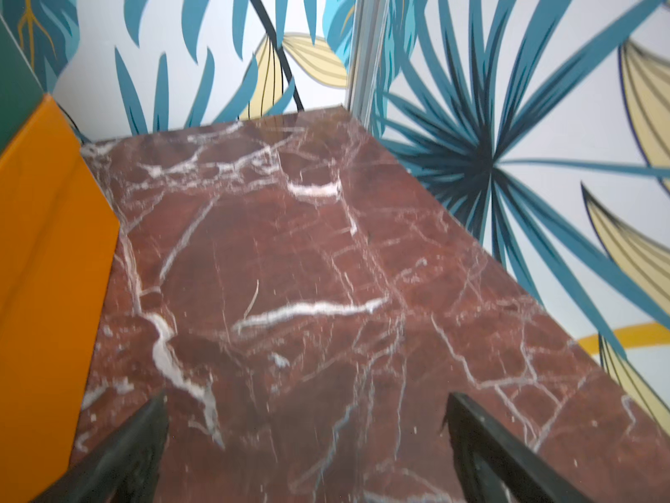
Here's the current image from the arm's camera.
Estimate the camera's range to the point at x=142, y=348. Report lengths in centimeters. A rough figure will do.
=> About 20 cm.
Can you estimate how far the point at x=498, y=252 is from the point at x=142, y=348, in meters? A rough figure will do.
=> About 0.36 m.
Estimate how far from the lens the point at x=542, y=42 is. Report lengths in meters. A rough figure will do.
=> About 0.25 m.
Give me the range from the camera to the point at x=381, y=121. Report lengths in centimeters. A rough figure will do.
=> About 48 cm.
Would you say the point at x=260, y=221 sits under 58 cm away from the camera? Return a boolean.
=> True
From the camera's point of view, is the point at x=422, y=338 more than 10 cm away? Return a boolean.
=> True
